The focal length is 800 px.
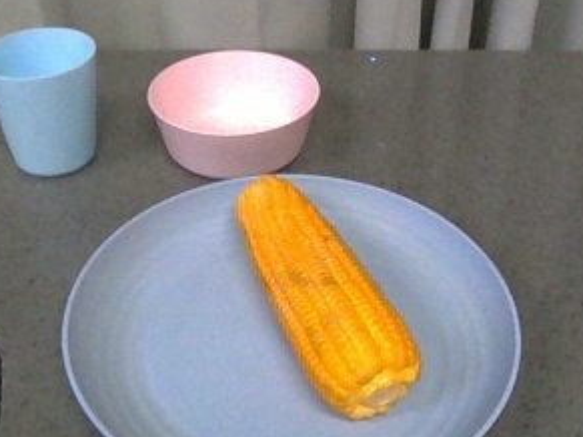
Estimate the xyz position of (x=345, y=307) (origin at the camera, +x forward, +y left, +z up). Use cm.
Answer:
(37.6, -2.5, -4.1)

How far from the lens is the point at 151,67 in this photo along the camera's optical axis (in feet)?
2.25

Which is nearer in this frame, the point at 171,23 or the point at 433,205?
the point at 433,205

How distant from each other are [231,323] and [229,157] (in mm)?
141

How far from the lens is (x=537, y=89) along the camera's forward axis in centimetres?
66.2

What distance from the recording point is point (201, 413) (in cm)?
37.9

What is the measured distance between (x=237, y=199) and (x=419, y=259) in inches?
4.48

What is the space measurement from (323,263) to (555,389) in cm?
13.0

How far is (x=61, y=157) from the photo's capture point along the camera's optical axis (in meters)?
0.54

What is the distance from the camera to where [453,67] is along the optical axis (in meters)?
0.69

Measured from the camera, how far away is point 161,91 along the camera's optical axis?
1.879ft

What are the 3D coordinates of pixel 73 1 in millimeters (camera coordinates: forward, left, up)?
(706, 198, 197)

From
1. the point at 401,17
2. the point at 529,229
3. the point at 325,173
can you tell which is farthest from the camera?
the point at 401,17

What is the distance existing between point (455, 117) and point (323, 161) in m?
0.12

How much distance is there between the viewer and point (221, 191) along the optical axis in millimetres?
483

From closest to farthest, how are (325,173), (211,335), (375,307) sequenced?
(375,307)
(211,335)
(325,173)

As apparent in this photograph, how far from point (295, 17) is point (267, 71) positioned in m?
0.13

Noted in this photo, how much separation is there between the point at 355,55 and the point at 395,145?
0.513ft

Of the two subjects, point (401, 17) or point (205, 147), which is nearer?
point (205, 147)

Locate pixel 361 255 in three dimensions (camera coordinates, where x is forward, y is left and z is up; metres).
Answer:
(0.461, -0.040, -0.021)

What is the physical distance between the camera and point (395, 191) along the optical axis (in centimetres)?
53.8

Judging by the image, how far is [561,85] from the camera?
2.198ft

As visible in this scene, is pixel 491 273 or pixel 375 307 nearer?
pixel 375 307
